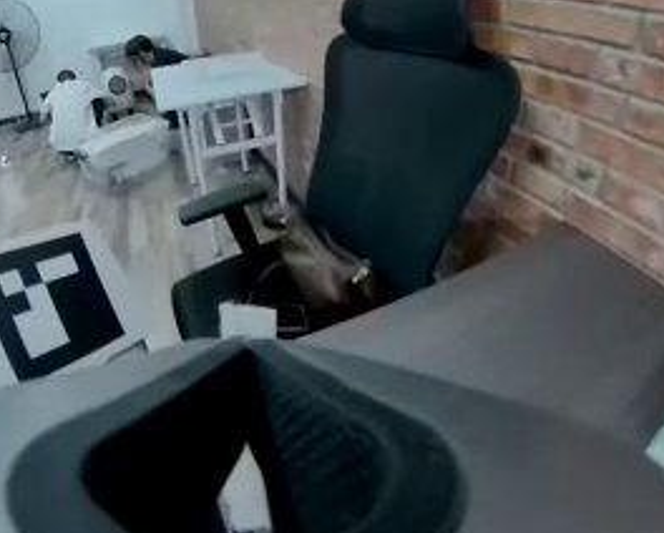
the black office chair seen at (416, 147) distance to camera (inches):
28.7
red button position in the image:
not in this picture
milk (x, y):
not in the image
